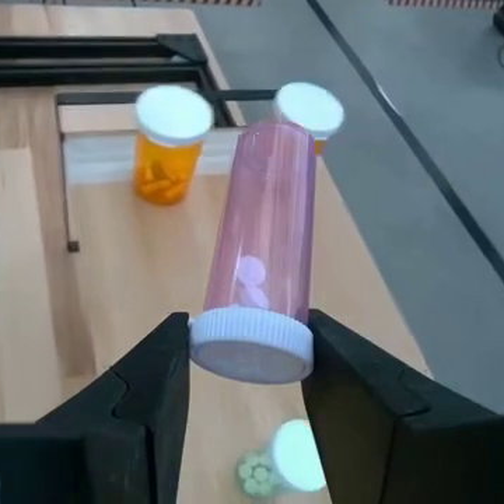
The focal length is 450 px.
1. Would a person facing the camera see the pink bottle at <252, 338> to the left of the white cap at <174, 114>?
Yes
2. Reading the photo as a north-up map, which of the pink bottle at <252, 338> or the white cap at <174, 114> would you reach first when walking in from its southern edge?
The pink bottle
3. Would the white cap at <174, 114> sit on the right once the photo is rotated through 180 degrees?
Yes
4. Suppose the pink bottle at <252, 338> were placed in the white cap at <174, 114>'s spot. Would it appear smaller in the camera image than it does now?
Yes
5. In the OpenGL convention, where the camera looks down the negative z axis, which object has a z value nearer to zero, the pink bottle at <252, 338> or the white cap at <174, 114>?
The pink bottle
6. If y counts upward from the bottom of the image, does min(y of the pink bottle at <252, 338>, y of the white cap at <174, 114>) equal the y of the pink bottle at <252, 338>?
Yes
